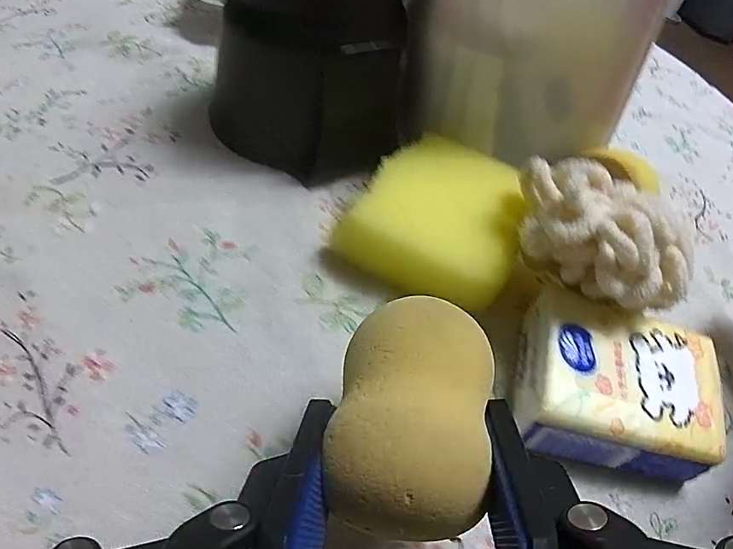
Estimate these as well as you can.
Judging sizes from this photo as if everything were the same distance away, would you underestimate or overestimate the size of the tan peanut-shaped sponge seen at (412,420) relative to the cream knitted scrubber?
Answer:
Overestimate
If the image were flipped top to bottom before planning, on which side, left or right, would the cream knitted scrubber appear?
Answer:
Right
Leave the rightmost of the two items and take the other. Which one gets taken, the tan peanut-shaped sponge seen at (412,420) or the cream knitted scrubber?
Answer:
The tan peanut-shaped sponge
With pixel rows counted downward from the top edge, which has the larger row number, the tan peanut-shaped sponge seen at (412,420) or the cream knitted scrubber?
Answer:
The tan peanut-shaped sponge
